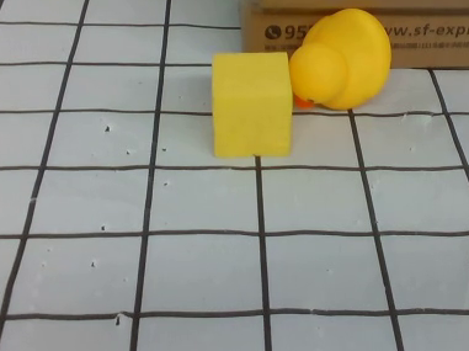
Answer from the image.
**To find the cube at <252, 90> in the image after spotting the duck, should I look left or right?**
left

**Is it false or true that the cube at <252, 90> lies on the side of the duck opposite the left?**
false

